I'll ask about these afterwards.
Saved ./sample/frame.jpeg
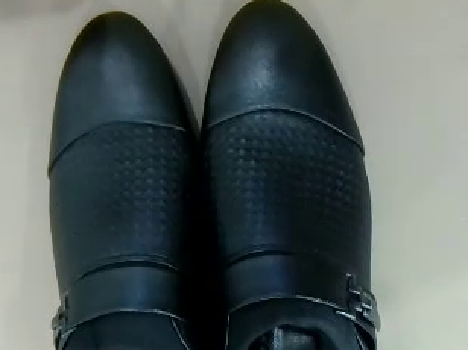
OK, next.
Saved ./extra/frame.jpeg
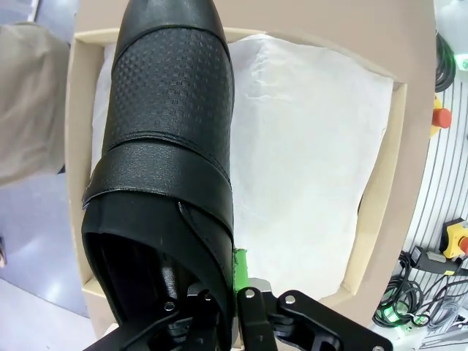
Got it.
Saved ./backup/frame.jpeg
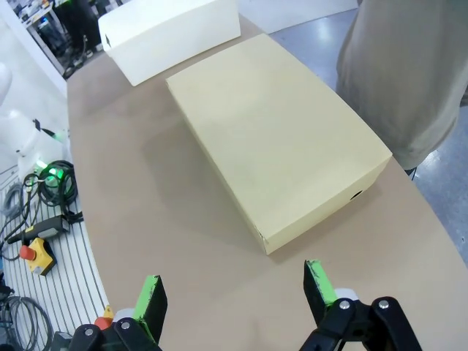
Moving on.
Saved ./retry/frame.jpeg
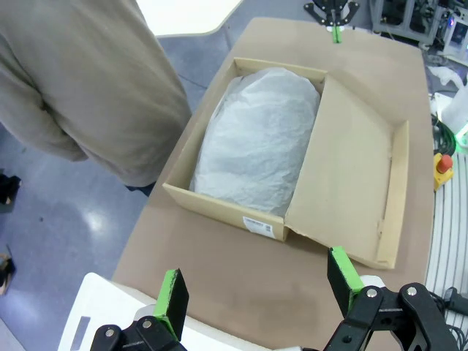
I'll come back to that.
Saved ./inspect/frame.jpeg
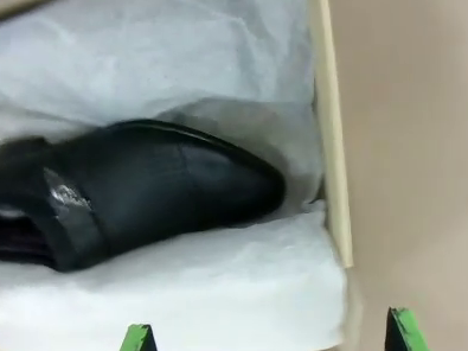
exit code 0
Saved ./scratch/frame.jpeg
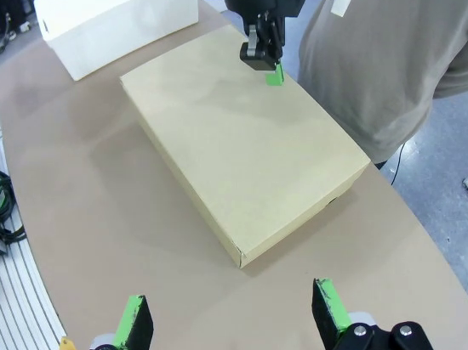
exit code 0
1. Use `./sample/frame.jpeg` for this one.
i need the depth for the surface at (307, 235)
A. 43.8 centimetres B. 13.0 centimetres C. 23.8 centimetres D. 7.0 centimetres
C
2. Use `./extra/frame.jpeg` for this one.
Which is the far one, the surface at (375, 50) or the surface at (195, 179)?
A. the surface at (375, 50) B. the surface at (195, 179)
A
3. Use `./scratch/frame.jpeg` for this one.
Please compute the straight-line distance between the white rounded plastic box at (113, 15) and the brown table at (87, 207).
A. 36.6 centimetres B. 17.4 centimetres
A
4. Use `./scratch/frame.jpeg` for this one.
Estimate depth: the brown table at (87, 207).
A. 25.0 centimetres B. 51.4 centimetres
B
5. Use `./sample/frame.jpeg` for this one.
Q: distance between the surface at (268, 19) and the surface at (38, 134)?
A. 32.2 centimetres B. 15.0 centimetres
B
